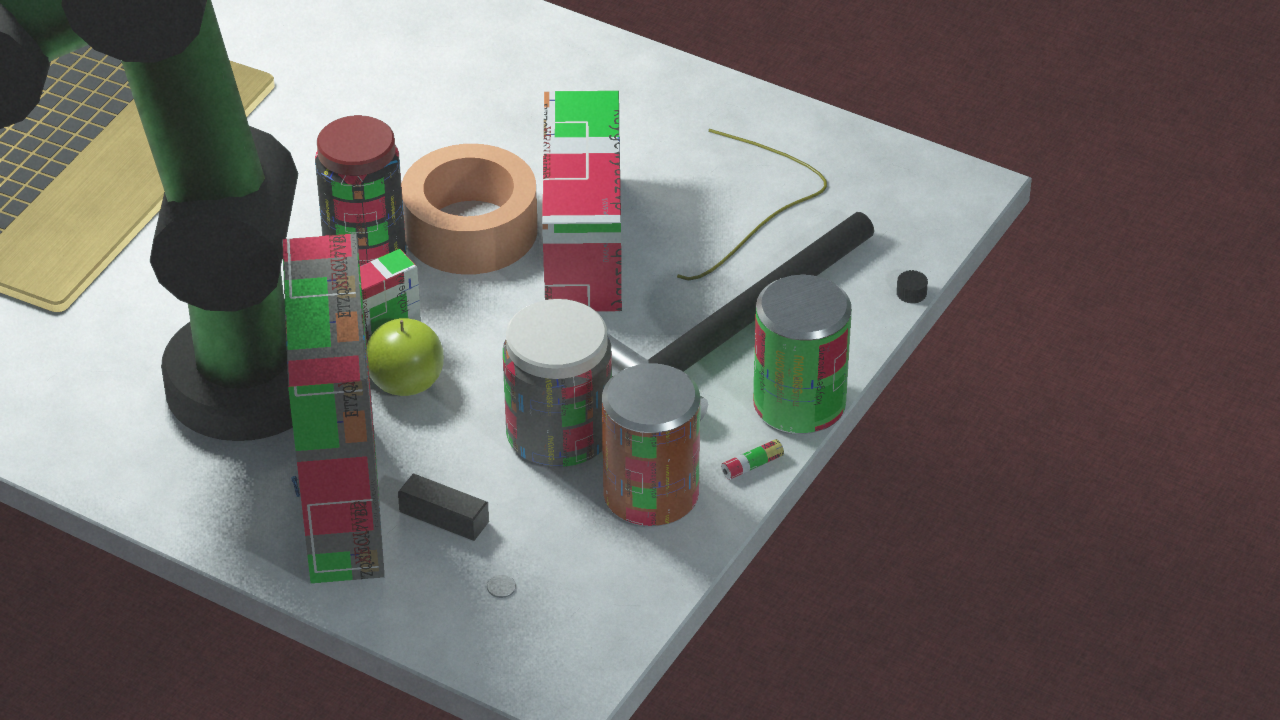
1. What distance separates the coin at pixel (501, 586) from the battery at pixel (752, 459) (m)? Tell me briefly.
Best guess: 0.23 metres.
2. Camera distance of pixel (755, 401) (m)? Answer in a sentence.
It's about 2.44 metres away.
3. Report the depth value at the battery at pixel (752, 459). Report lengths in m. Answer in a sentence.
It's about 2.39 metres away.
